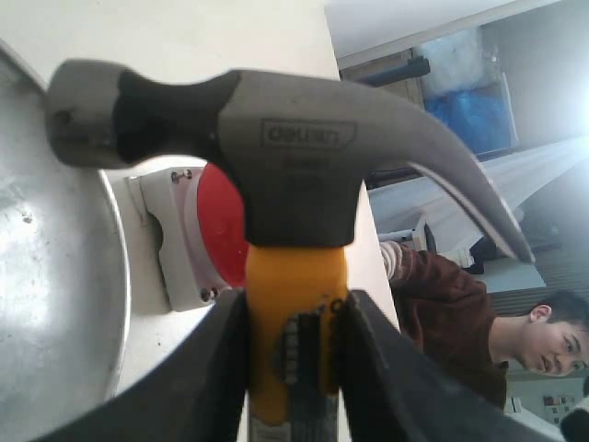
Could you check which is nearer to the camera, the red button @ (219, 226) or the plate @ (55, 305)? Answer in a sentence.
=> Between the red button @ (219, 226) and the plate @ (55, 305), the lens is nearest to the plate.
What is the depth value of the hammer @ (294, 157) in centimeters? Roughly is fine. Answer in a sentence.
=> The hammer @ (294, 157) has a depth from the camera of 9 cm.
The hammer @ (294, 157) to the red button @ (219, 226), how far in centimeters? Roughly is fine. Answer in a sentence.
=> The hammer @ (294, 157) and the red button @ (219, 226) sit about 17 cm from each other.
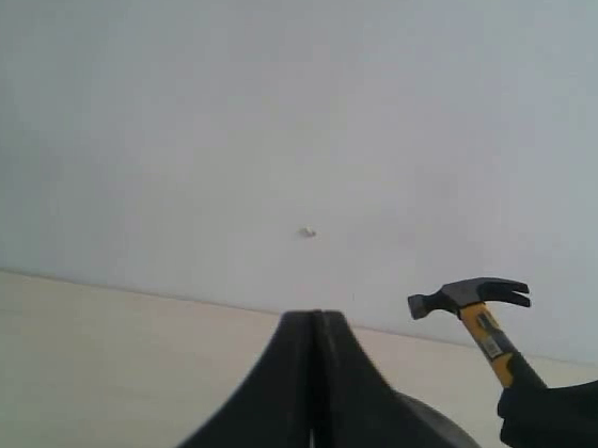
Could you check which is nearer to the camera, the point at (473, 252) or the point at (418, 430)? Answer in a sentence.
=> Between the point at (473, 252) and the point at (418, 430), the lens is nearest to the point at (418, 430).
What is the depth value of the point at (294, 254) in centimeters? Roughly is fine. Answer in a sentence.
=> The point at (294, 254) has a depth from the camera of 71 cm.
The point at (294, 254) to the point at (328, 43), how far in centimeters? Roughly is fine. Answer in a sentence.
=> The point at (294, 254) and the point at (328, 43) sit about 27 cm from each other.
